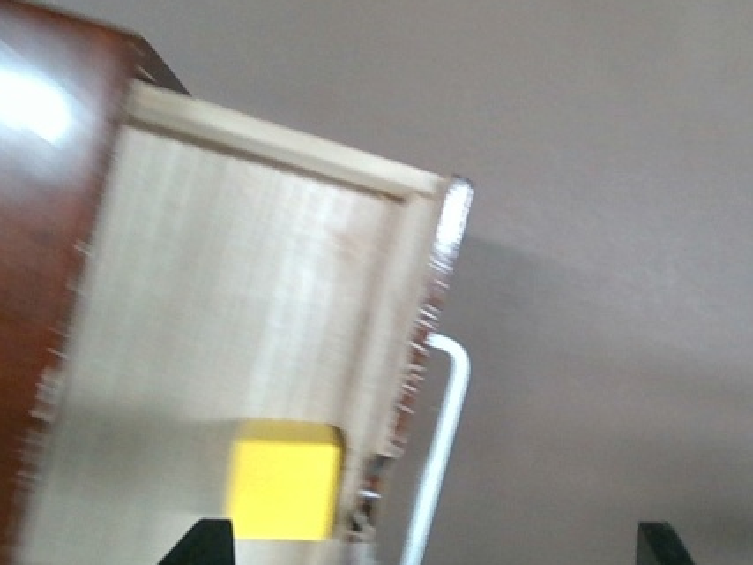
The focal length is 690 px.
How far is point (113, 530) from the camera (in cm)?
36.2
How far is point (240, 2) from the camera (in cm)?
47.9
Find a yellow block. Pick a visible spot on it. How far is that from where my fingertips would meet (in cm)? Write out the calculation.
Where the fingertips would meet: pixel (435, 557), depth ≈ 16.4 cm
Yellow block: pixel (283, 493), depth ≈ 33.8 cm
Ahead = object depth - fingertip depth = 33.8 - 16.4 = 17.4 cm
Right of the fingertips ≈ -8.6 cm
Down from the fingertips ≈ 3.4 cm
Straight-line distance = sqrt(ahead^2 + right^2 + down^2) = sqrt(17.4^2 + (-8.6)^2 + 3.4^2) = 19.7 cm
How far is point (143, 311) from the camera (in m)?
0.360
